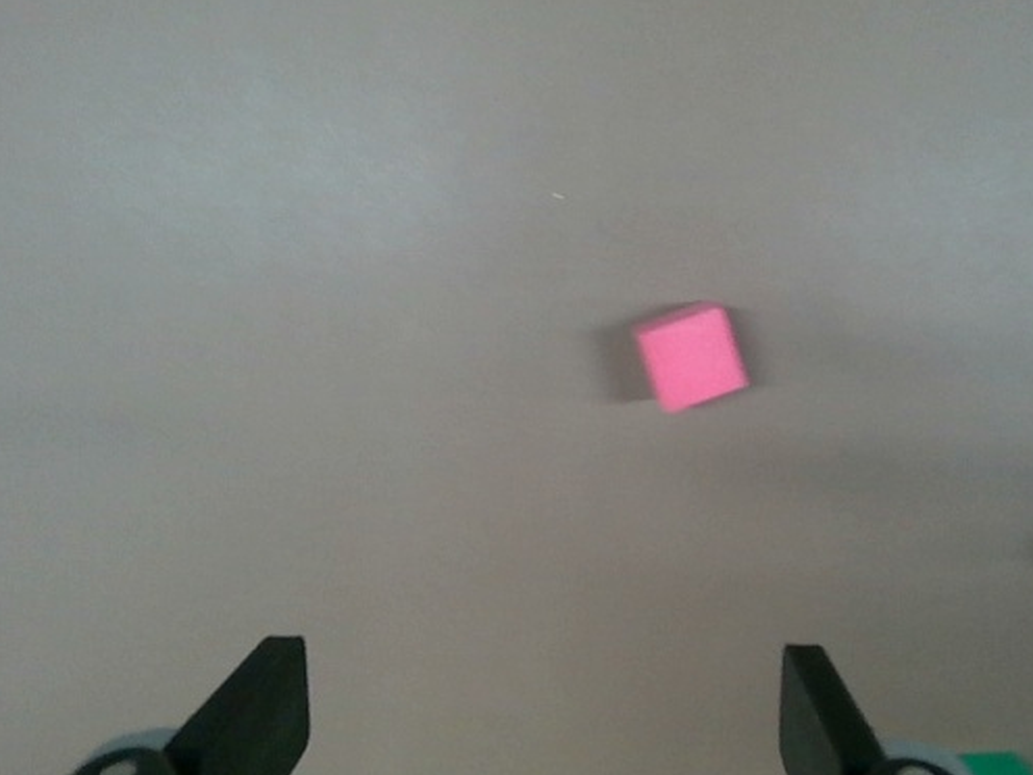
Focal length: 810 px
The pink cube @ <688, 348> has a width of 6.2cm.
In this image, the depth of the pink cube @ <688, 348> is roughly 55.9cm.
